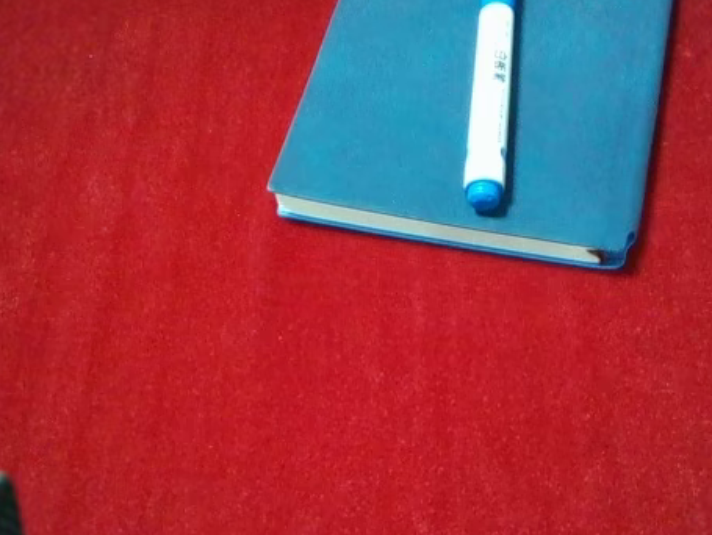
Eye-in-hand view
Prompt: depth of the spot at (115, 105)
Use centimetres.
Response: 47.1 centimetres

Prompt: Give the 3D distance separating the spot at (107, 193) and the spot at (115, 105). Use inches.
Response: 2.1 inches

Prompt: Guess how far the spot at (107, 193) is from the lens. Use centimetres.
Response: 44.2 centimetres

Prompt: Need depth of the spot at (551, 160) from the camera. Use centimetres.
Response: 40.5 centimetres

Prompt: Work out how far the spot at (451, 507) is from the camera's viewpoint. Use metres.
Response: 0.346 metres

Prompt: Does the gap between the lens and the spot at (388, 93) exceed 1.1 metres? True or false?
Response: False

